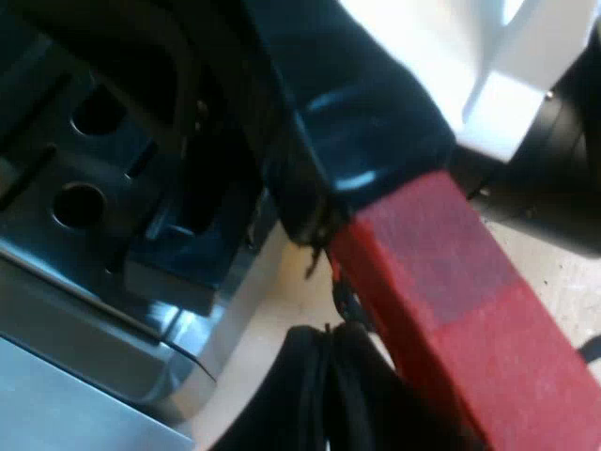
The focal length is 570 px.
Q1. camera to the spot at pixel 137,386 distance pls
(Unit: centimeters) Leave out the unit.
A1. 20.0

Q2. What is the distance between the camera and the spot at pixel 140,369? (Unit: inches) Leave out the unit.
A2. 7.9

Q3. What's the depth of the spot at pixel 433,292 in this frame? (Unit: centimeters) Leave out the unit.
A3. 7.7

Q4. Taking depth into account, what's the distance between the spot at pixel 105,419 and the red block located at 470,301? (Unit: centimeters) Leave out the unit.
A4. 16.0

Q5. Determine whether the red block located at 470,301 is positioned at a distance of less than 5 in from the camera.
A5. Yes.

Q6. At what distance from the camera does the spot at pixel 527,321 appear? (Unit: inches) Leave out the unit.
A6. 3.0

